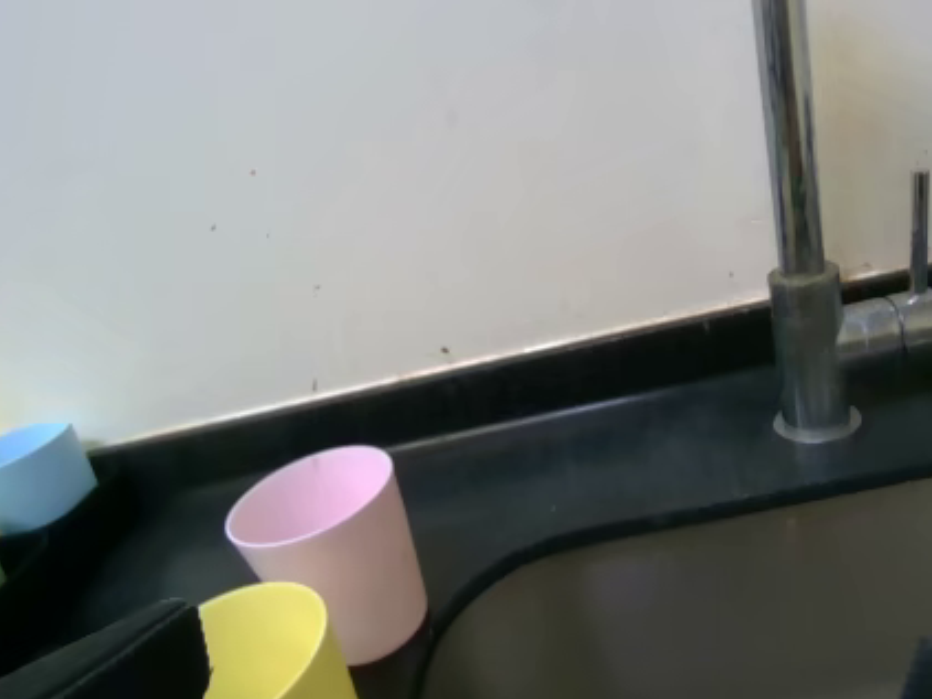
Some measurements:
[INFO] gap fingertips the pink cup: 24 cm
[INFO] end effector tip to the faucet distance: 35 cm
